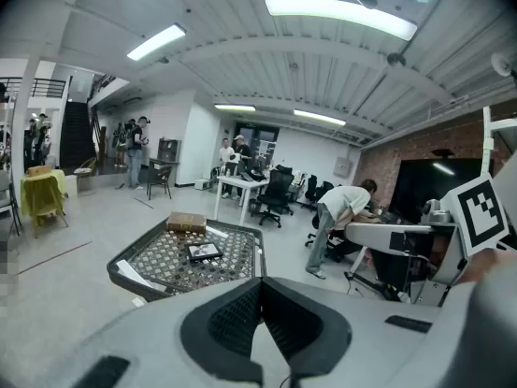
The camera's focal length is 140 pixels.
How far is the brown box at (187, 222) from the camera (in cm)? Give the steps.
Physical size ≈ 21.8 cm
Endpoints: (166, 221), (206, 223)
Size in the image = √((206 − 166)² + (223 − 221)²) = 40 px
Depth = focal length × physical size / size in the image = 140 × 21.8 / 40 = 76.3 cm
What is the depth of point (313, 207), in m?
5.000
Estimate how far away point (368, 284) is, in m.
1.430
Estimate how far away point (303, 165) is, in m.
4.934
